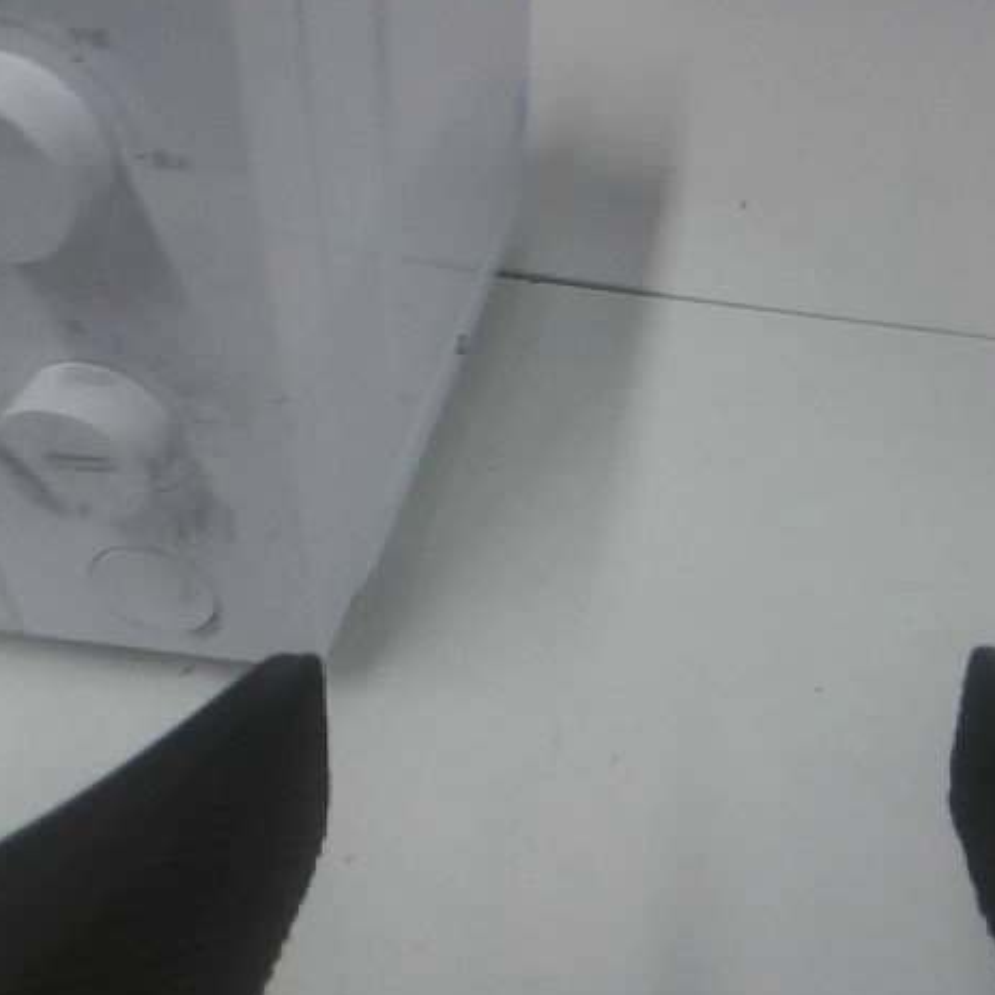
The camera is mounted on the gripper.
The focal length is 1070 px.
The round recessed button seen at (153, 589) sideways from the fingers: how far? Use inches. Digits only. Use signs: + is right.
-5.3
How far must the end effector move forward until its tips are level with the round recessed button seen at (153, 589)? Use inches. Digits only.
6.9
